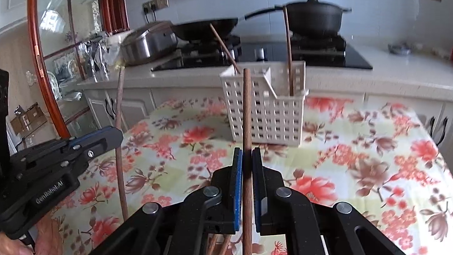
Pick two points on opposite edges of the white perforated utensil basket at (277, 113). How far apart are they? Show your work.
Actual size ≈ 16.3 cm
Opposite edges: (263, 62), (265, 143)
Size in the image = √((265 - 263)² + (143 - 62)²) = 81 px
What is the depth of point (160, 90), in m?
0.669
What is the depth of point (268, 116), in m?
0.350
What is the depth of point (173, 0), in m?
1.085
